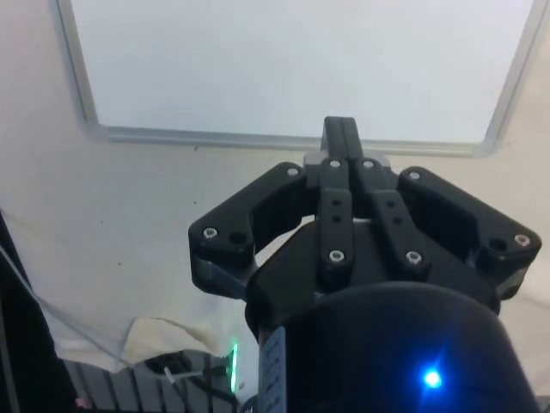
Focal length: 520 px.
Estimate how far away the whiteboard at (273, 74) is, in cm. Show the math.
Real size ≈ 38.2 cm
Opposite edges: (76, 74), (521, 74)
Apparent size = 521 - 76 = 445 px
Depth = focal length · real size / apparent size = 520 · 38.2 / 445 = 44.6 cm
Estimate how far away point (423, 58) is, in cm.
44.0
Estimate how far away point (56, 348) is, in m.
0.78
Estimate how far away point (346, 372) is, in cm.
10.6
